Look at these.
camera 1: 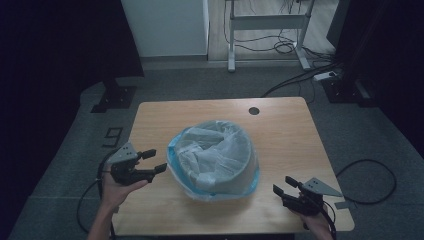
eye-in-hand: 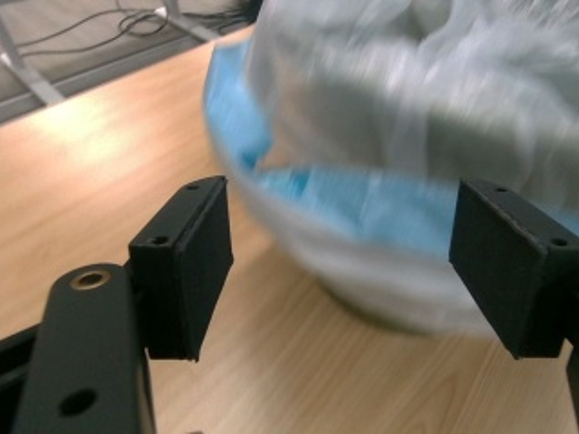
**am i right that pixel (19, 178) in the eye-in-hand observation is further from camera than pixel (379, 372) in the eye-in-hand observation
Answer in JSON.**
{"value": true}

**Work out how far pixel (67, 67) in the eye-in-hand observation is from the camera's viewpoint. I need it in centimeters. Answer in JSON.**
{"value_cm": 172.6}

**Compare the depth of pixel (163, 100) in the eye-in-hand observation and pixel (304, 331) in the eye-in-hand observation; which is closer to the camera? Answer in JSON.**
{"value": "pixel (304, 331) in the eye-in-hand observation"}

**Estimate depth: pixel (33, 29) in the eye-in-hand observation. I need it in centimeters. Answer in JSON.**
{"value_cm": 194.3}

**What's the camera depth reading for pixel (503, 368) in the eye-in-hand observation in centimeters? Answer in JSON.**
{"value_cm": 26.4}

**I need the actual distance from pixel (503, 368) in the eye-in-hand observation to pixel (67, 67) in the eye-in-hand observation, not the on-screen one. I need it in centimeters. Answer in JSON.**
{"value_cm": 196.4}

